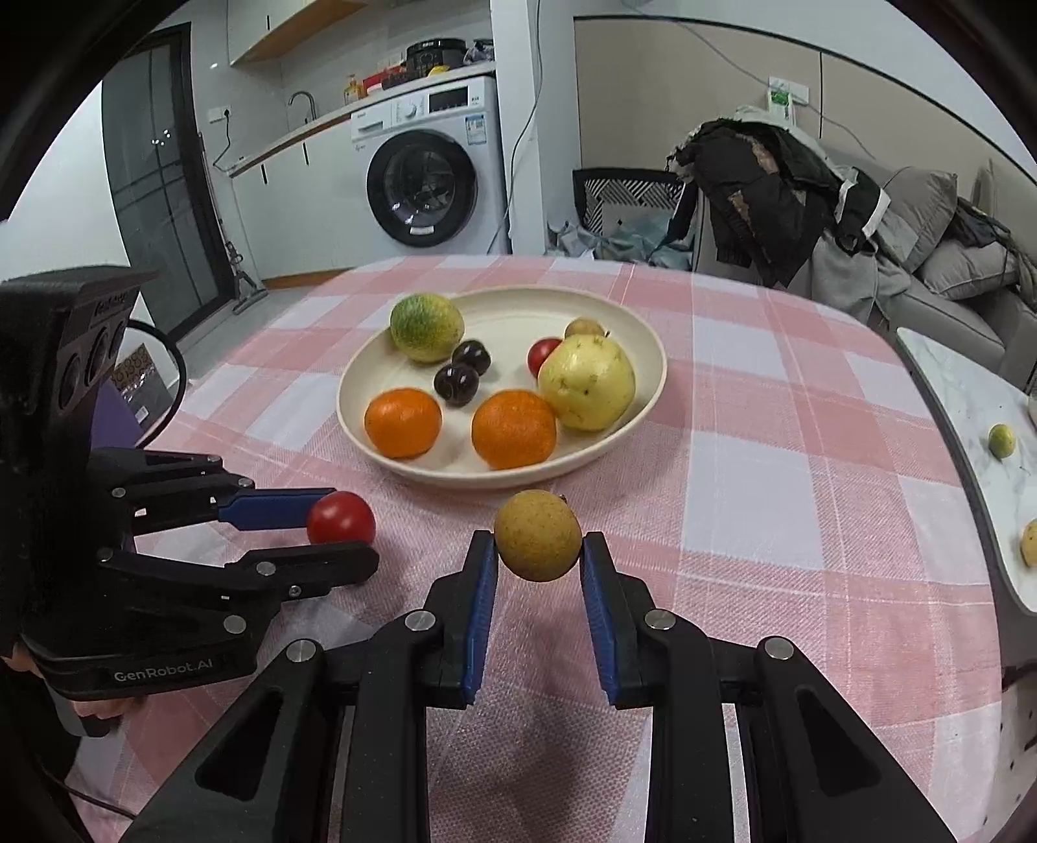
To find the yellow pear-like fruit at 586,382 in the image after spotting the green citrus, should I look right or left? right
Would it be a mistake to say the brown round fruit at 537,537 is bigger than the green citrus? yes
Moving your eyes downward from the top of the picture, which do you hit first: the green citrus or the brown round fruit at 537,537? the green citrus
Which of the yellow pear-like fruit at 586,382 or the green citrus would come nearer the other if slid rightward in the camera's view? the green citrus
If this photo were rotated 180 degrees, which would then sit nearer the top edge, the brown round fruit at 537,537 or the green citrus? the brown round fruit
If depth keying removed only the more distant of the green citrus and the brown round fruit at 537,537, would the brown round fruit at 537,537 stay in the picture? yes
